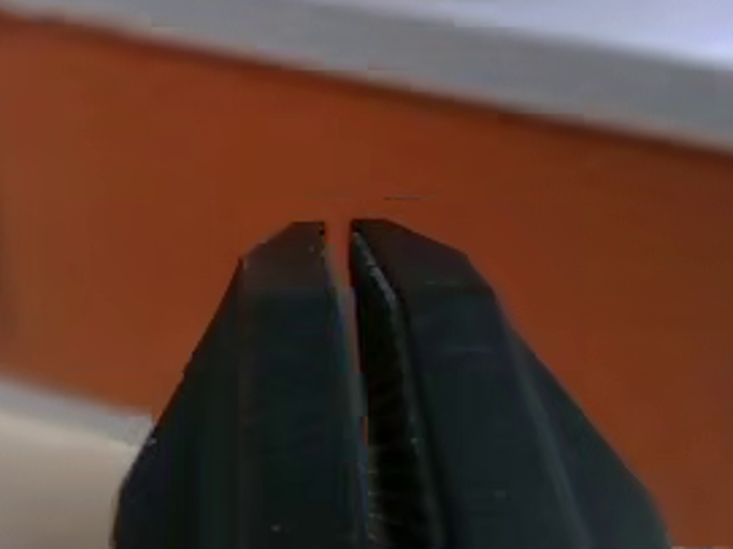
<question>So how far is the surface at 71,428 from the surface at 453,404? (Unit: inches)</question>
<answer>My estimate is 4.6in.</answer>
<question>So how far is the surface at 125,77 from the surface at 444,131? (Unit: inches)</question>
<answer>My estimate is 1.4in.</answer>
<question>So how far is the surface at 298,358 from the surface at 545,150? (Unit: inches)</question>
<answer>My estimate is 2.1in.</answer>
